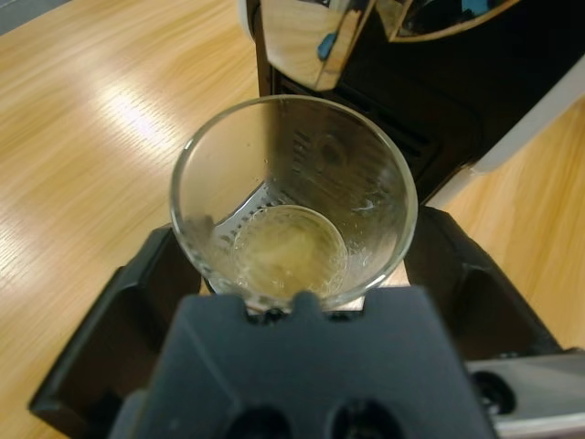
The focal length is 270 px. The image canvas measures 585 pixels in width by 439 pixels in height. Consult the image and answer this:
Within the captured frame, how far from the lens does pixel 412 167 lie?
10.0cm

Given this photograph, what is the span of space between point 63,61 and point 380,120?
1.017ft

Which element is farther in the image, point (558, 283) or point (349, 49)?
point (558, 283)

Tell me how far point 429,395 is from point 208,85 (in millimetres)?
278

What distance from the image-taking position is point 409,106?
0.081m

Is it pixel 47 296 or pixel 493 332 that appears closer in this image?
pixel 493 332

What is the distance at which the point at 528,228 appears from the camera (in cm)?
21.3

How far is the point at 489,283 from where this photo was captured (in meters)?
0.073

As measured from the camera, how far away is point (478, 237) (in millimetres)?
205

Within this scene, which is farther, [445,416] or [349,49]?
[349,49]

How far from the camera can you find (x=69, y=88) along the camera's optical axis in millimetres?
228

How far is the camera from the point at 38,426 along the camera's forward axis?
13.4 cm

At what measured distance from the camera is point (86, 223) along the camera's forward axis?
181 millimetres

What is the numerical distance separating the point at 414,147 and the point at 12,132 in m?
0.293

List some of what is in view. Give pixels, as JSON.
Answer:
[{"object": "clear glass", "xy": [292, 206]}]

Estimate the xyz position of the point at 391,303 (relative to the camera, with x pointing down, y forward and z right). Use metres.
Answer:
(0.013, 0.054, 0.019)

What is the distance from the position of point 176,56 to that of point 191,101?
0.062m

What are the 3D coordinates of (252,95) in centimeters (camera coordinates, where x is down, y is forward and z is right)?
(-12.8, 24.5, -4.1)
